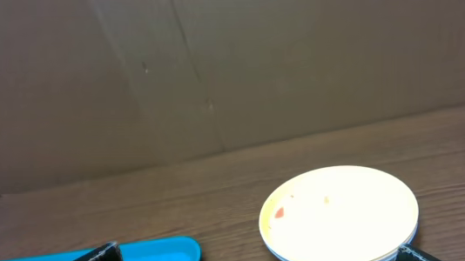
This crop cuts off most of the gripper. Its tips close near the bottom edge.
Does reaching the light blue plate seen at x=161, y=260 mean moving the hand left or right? left
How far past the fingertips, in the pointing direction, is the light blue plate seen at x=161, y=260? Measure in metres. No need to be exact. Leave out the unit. 0.21
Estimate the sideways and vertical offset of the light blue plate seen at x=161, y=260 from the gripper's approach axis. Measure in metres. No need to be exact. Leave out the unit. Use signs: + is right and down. [-0.13, 0.21]
